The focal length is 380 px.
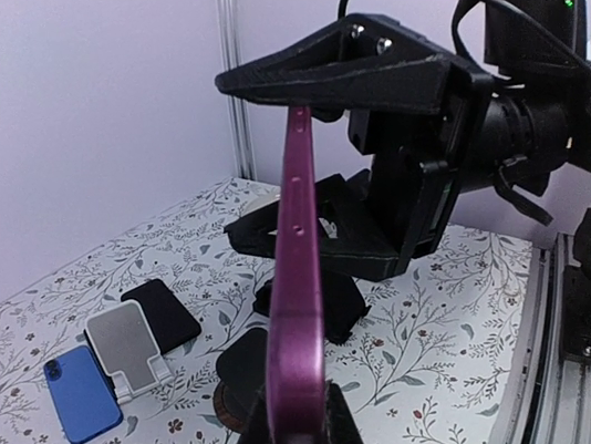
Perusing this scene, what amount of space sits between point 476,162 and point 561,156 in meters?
0.077

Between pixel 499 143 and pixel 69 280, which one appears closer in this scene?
pixel 499 143

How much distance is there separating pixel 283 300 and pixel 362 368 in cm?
36.9

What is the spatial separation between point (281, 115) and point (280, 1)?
25.8cm

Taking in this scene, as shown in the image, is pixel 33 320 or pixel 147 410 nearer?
pixel 147 410

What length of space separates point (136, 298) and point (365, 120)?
459mm

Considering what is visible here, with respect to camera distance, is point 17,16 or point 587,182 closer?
point 17,16

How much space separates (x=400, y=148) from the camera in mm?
162

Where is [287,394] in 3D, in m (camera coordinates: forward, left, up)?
(0.055, 0.001, -0.027)

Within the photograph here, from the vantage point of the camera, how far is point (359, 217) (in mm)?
186

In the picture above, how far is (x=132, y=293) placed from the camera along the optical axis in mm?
523

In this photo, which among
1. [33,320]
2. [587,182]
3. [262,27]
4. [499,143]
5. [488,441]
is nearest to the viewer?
[499,143]

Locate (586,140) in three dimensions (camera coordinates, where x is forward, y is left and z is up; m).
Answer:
(0.181, -0.179, 0.049)

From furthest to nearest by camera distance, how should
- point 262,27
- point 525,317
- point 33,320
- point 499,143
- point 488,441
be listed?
point 262,27, point 33,320, point 525,317, point 488,441, point 499,143

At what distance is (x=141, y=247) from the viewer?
2.173 ft

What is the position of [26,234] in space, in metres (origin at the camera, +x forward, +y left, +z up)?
(0.544, 0.469, -0.025)

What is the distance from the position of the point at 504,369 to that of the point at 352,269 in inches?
12.16

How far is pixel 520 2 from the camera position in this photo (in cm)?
14.9

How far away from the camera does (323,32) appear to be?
14.9cm

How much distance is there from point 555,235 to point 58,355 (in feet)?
2.686

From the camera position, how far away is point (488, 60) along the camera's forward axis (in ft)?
0.607

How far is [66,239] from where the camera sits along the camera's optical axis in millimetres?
616

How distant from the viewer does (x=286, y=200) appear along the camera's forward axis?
0.279 feet
